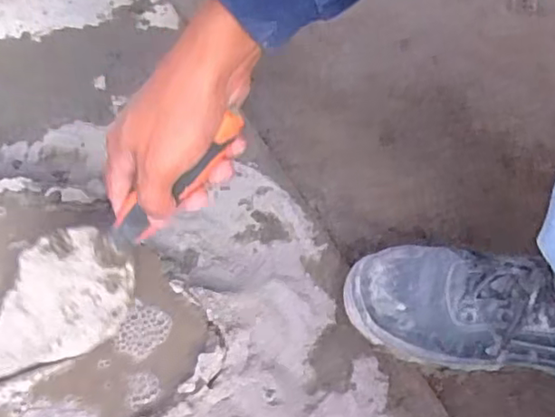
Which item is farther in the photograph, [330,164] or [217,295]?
[330,164]

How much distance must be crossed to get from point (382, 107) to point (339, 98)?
0.199 feet

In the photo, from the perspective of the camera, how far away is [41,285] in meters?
0.47

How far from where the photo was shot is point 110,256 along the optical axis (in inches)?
16.17

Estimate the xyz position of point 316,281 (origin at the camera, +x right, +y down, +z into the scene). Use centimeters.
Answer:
(3.8, 7.2, 59.4)

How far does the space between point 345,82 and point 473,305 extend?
0.39 metres

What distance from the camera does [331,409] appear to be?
518mm

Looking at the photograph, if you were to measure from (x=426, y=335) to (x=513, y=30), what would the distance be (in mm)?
533

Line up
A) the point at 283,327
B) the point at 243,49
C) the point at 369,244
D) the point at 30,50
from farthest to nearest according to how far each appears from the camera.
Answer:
the point at 30,50
the point at 369,244
the point at 283,327
the point at 243,49

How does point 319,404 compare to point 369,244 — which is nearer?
point 319,404

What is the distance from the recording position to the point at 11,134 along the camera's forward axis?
2.302ft

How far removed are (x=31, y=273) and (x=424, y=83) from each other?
533 mm

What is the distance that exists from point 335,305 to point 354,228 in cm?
9.6

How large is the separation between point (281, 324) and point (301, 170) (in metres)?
0.19

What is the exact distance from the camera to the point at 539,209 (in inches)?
25.20

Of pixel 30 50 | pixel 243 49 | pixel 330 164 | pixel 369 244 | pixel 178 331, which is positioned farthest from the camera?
pixel 30 50

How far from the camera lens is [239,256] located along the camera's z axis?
59.6 centimetres

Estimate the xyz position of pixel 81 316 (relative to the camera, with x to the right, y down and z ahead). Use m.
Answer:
(-0.156, 0.086, 0.474)

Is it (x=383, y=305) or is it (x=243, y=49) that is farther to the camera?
(x=383, y=305)

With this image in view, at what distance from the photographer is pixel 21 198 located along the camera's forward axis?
568mm

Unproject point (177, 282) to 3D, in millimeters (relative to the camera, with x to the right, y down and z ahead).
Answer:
(-87, 64, 521)

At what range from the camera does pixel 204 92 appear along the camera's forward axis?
340 mm

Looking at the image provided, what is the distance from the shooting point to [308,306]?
57.2cm
